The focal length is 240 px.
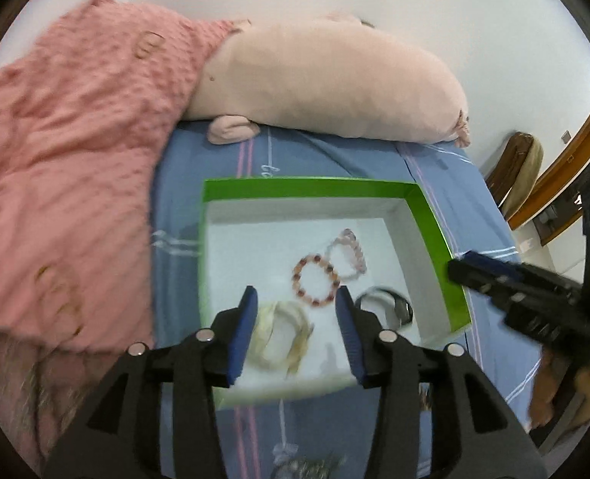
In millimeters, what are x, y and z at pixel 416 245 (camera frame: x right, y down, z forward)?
(170, 10, 298)

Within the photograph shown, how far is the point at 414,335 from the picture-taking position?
0.848 ft

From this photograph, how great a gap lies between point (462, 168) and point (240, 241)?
591mm

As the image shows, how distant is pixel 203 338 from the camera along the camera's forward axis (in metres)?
0.075

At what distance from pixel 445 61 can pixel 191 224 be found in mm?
787

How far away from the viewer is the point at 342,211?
0.312 metres

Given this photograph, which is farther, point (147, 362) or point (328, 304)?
point (328, 304)

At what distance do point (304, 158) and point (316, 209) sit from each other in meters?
0.115

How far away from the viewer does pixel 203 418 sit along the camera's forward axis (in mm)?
44

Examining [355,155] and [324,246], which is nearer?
[324,246]

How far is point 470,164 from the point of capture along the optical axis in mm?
528

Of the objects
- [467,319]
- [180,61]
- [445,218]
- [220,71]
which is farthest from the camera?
[445,218]

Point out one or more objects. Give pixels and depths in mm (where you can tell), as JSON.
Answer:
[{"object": "cream bangle", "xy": [282, 339]}, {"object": "black band", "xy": [390, 306]}, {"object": "pink plush pillow", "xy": [326, 77], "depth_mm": 307}, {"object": "red bead bracelet", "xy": [315, 282]}, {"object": "green-rimmed white box", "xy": [429, 215], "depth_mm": 273}, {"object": "coral knit blanket", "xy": [74, 161]}]

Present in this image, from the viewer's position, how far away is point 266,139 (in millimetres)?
370

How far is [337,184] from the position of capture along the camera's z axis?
0.855 ft

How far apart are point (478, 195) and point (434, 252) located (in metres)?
0.361

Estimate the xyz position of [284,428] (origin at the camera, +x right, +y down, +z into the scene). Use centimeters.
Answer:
(-1.0, 19.5, 18.3)

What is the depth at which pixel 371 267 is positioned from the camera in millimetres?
292
